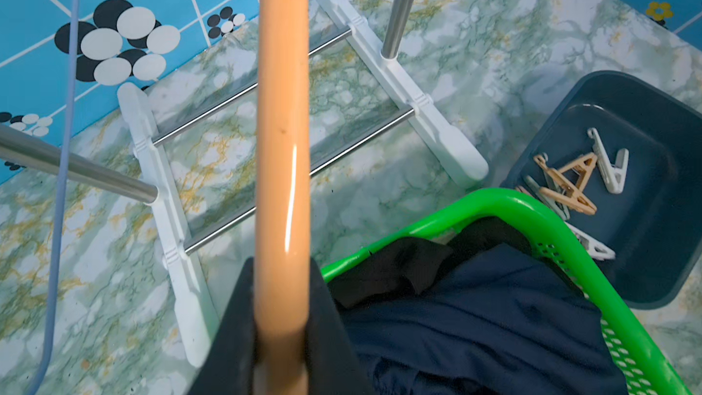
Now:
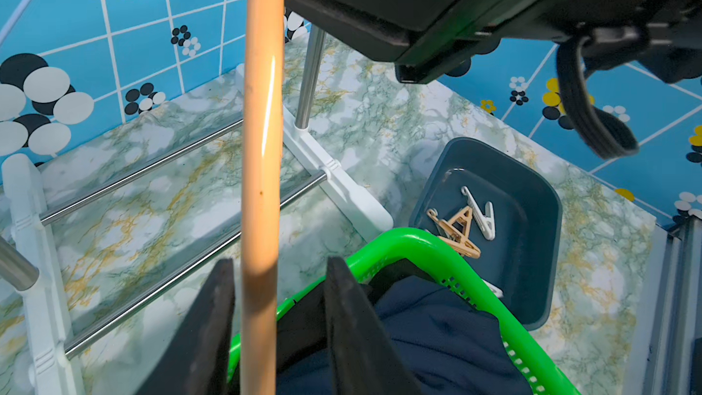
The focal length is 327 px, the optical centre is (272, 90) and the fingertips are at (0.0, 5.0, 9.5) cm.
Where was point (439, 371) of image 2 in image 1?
[516, 352]
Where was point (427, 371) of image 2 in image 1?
[502, 349]
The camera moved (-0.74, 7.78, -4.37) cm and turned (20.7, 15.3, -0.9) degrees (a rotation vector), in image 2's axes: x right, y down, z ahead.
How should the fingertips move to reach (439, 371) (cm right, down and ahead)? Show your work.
In image 1: (516, 352)
Lens distortion: small
Corrected for the turn = (516, 352) rotated by (-20.7, -15.3, 0.9) degrees = (468, 552)
Shift in y = 552 - 371 = 181 px
Pixels from centre = 552 - 90 = 462 px
Depth = (focal length × move down - pixels from centre × move ahead) / shift = (327 × 7.78 - 462 × (-4.37)) / 181 = (2544.06 - (-2018.94)) / 181 = 4563 / 181 = 25.2 cm
Right of the camera ≈ 12.8 cm
Down from the camera ≈ 20.3 cm
Offset = (right, down, depth) - fingertips = (12.8, 20.3, 25.2) - (0.0, 5.0, 9.5) = (12.8, 15.3, 15.7) cm
If I closed now, would that point be between the fingertips? no
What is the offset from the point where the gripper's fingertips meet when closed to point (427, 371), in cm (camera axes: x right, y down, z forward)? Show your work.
In image 1: (502, 349)
Lens distortion: small
Corrected for the turn = (502, 349) rotated by (-20.7, -15.3, 0.9) degrees = (453, 552)
Shift in y = 552 - 371 = 181 px
Pixels from centre = 552 - 90 = 462 px
Depth = (focal length × move down - pixels from centre × move ahead) / shift = (327 × 7.78 - 462 × (-4.37)) / 181 = (2544.06 - (-2018.94)) / 181 = 4563 / 181 = 25.2 cm
Right of the camera ≈ 11.8 cm
Down from the camera ≈ 20.3 cm
Offset = (right, down, depth) - fingertips = (11.8, 20.3, 25.2) - (0.0, 5.0, 9.5) = (11.8, 15.3, 15.7) cm
If I closed now, would that point be between the fingertips? no
